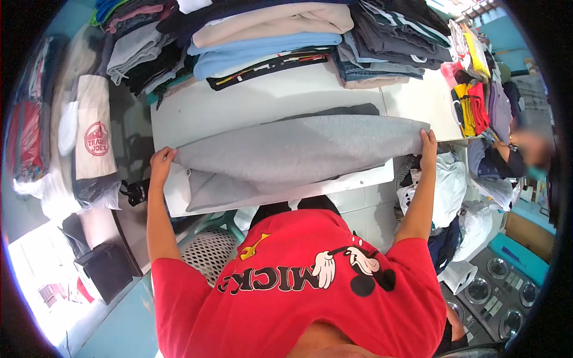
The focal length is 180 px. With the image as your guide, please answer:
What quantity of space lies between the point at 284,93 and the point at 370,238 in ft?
4.192

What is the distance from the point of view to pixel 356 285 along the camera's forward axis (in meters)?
0.210

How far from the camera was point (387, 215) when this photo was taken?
4.035 ft

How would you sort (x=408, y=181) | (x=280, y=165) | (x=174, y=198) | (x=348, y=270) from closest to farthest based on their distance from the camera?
1. (x=348, y=270)
2. (x=280, y=165)
3. (x=174, y=198)
4. (x=408, y=181)

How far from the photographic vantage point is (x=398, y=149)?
0.420 meters

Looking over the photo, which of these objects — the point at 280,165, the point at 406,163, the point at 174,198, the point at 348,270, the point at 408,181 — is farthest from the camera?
the point at 406,163

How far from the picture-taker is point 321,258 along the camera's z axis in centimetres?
27.0

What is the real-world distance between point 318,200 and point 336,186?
233 millimetres

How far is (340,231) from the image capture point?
1.147 ft

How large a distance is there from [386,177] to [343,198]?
0.744 metres

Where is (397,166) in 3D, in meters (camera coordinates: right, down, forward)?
(0.829, -0.104, 1.111)

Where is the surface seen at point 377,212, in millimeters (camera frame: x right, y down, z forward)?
(733, 243, 1241)

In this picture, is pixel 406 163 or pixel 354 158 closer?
pixel 354 158

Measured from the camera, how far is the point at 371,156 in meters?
0.447

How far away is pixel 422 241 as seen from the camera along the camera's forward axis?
0.905ft

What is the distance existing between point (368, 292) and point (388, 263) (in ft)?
0.217

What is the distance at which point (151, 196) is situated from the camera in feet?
1.173

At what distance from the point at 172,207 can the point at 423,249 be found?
722 mm

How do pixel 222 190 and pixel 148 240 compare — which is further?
pixel 222 190

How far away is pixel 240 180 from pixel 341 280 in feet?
1.103

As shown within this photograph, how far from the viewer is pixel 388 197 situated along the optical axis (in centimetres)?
121.1

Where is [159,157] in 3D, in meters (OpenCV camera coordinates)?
(-0.317, -0.061, 0.398)
